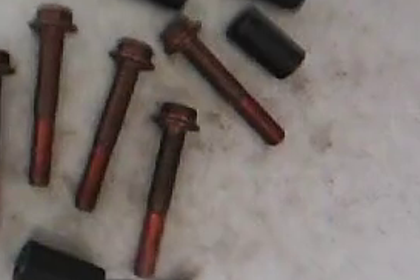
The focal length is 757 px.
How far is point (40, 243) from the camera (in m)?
0.312
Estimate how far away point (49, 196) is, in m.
0.316
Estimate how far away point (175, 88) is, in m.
0.339
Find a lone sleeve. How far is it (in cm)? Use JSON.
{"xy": [57, 273], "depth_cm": 29.9}
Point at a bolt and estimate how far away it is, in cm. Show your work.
Position in the image: (165, 187)
Edge pixels: (153, 274), (180, 105)
Span in pixels = √((180 - 153)² + (274 - 105)²) = 171 px
True span ≈ 7.3 cm
Depth = focal length · true span / span in pixels = 757 · 7.3 / 171 = 32.3 cm
